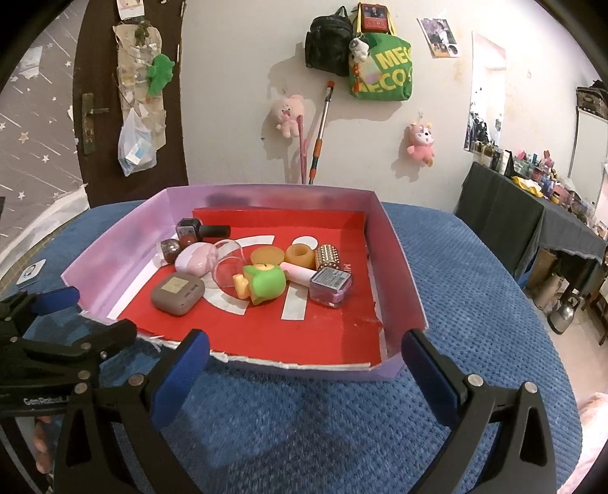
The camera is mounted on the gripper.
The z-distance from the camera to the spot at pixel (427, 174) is 1.226 metres.
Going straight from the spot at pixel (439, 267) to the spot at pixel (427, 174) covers 1.248 metres.
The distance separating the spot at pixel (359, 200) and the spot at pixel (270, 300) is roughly 0.176 metres.
